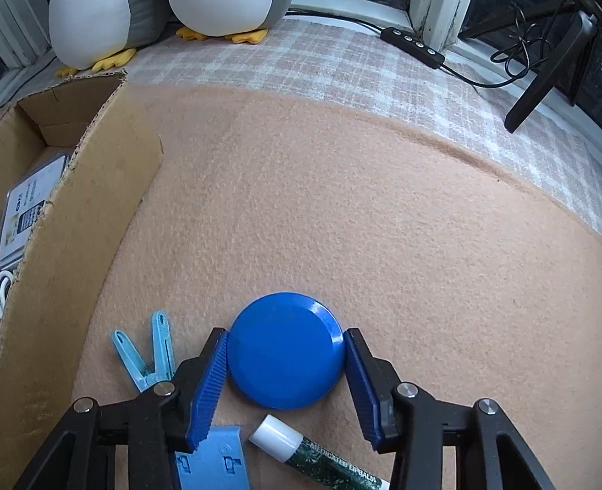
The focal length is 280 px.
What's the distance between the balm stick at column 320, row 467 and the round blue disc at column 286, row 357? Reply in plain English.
Looks like 5.1 cm.
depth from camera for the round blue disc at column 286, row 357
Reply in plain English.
Close to 10.8 cm.
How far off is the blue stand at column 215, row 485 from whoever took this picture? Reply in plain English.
Maybe 9.0 cm.
